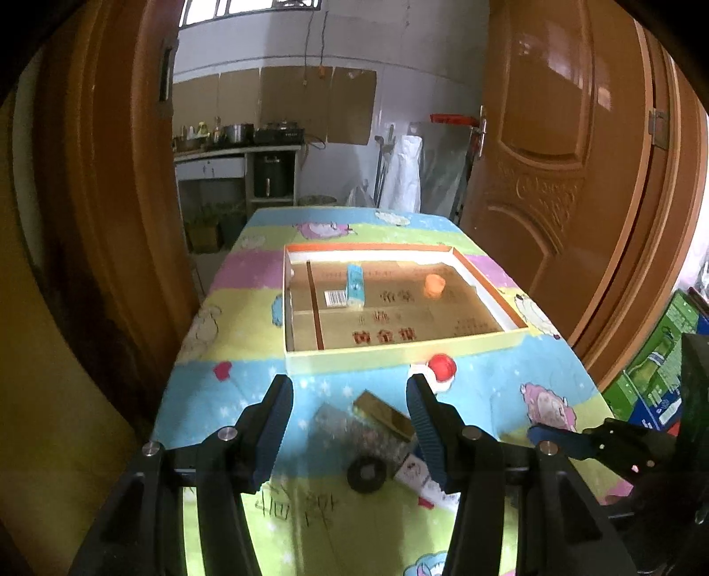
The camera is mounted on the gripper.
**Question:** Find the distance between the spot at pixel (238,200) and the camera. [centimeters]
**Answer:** 169.8 cm.

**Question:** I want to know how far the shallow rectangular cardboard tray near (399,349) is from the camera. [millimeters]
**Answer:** 259 mm.

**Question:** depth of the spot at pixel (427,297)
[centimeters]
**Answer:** 37.4 cm.

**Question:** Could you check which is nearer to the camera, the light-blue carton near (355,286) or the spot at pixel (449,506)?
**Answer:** The spot at pixel (449,506).

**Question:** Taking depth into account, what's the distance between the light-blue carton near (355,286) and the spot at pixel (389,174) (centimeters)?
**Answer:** 135.9 cm.

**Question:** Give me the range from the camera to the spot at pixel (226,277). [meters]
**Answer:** 0.380 m.

